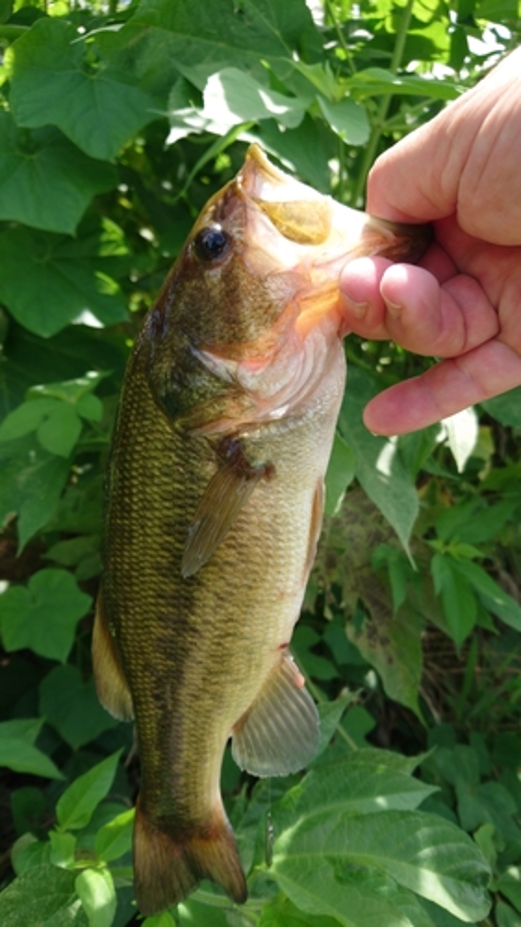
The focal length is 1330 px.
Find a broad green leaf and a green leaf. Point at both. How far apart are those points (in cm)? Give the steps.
Broad green leaf: at (381, 853), depth ~ 48.8 cm
Green leaf: at (377, 458), depth ~ 58.3 cm
Difference in the image plane ~ 14.5 cm
Depth difference = 58.3 - 48.8 = 9.5 cm
Distance = sqrt(difference in the image plane**2 + depth difference**2) = sqrt(14.5**2 + 9.5**2) = 17.3 cm
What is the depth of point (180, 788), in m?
0.488
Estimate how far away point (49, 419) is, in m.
0.560
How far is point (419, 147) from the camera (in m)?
0.434
